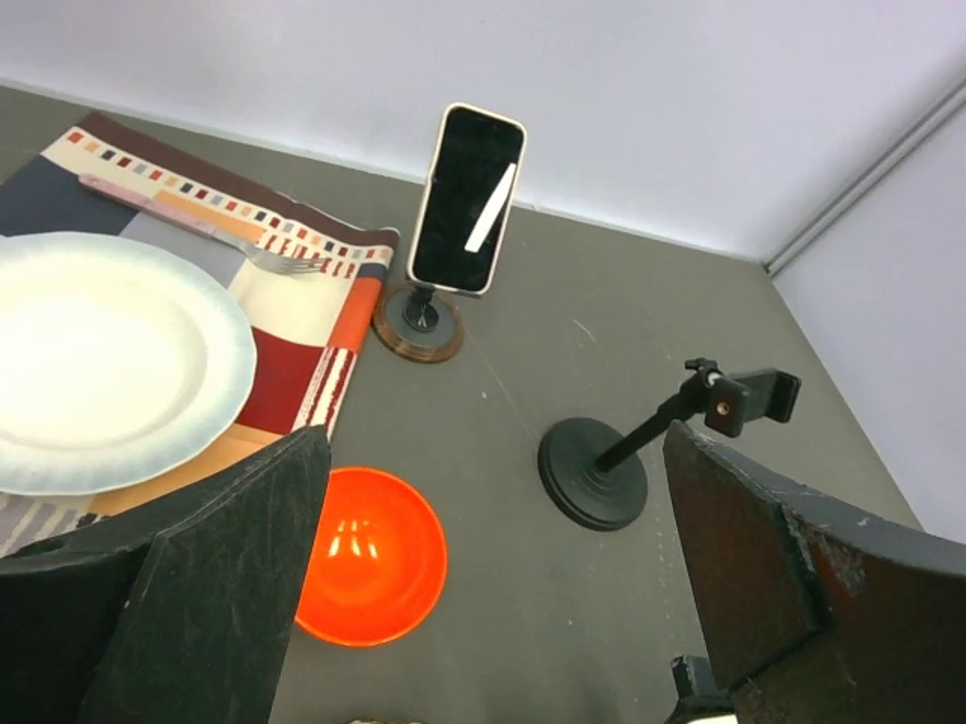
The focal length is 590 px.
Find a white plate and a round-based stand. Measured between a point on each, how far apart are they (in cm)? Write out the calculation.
White plate: pixel (129, 347), depth: about 42.0 cm
Round-based stand: pixel (601, 501), depth: about 52.0 cm
Gap across the image: about 38.1 cm
Depth gap = 52.0 - 42.0 = 10.0 cm
Distance = sqrt(gap across the image^2 + depth gap^2) = sqrt(38.1^2 + 10.0^2) = 39.4 cm
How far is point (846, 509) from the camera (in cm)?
9.1
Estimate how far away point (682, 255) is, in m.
0.887
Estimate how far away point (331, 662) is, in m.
0.373
